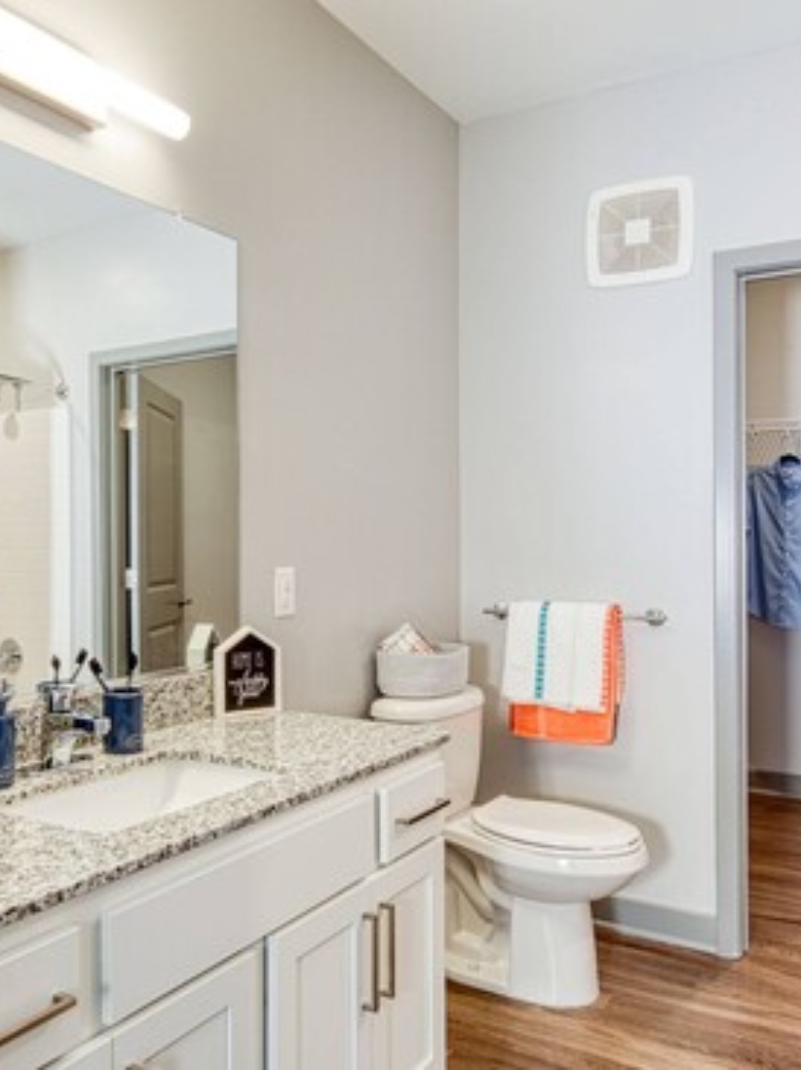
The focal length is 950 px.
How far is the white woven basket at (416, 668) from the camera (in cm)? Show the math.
Endpoints: (375, 676), (470, 668)
True span ≈ 26.0 cm
Span in the image = √((470 - 375)² + (676 - 668)²) = 95 px
Depth = focal length × true span / span in the image = 950 × 26.0 / 95 = 260.0 cm
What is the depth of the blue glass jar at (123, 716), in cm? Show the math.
Endpoints: (123, 687), (125, 755)
True span ≈ 12.7 cm
Span in the image = √((125 - 123)² + (755 - 687)²) = 68 px
Depth = focal length × true span / span in the image = 950 × 12.7 / 68 = 177.4 cm
